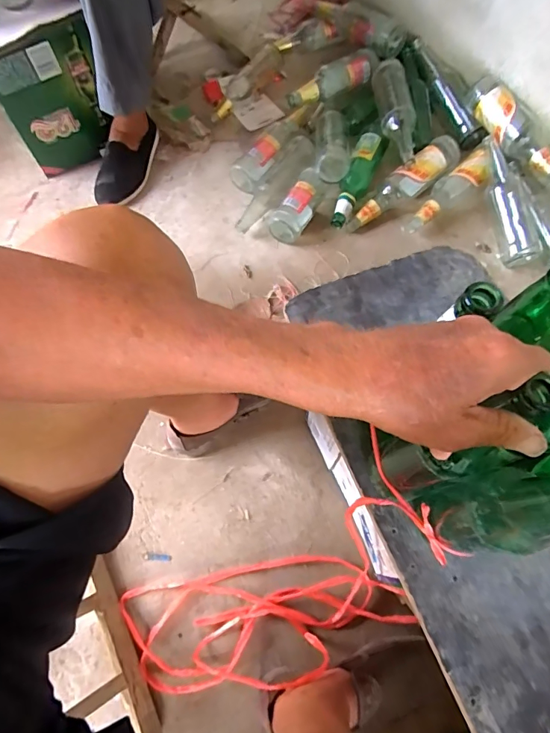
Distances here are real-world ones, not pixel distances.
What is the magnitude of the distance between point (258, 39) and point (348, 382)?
1404 mm

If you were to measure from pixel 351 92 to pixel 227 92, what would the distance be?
0.33 m

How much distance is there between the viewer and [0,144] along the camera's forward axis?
1151 mm

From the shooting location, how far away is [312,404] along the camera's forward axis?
9.15 inches

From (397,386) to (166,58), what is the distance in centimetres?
141.1

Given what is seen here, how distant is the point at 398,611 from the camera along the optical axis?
63.1 cm

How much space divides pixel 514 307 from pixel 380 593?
0.49 metres

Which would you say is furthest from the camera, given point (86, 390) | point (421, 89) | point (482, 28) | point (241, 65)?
point (241, 65)

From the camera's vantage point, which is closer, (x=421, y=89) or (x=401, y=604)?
(x=401, y=604)

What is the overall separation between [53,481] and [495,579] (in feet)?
1.50

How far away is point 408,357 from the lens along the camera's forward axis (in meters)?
0.24

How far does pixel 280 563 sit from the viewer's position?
667 mm

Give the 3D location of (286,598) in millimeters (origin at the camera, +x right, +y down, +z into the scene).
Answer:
(17, 350, 637)

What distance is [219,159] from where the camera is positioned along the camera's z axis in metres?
1.06

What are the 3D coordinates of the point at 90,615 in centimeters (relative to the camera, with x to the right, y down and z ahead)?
(-28.9, 39.1, 65.7)

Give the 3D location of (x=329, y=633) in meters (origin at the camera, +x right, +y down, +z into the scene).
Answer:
(0.082, 0.403, 0.636)

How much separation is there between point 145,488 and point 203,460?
110 mm

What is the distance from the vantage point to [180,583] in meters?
0.66

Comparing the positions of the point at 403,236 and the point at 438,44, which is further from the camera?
the point at 438,44

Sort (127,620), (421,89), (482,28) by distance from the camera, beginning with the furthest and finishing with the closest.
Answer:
(421,89), (482,28), (127,620)

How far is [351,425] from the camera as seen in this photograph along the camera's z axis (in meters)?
0.51

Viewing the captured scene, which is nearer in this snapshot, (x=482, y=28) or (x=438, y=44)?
(x=482, y=28)

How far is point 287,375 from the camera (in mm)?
225
